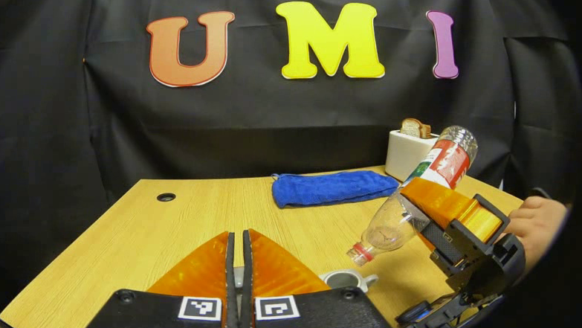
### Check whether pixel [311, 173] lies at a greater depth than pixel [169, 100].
Yes

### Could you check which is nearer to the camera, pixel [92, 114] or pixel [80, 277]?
Pixel [80, 277]

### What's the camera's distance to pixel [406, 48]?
~67.5 cm

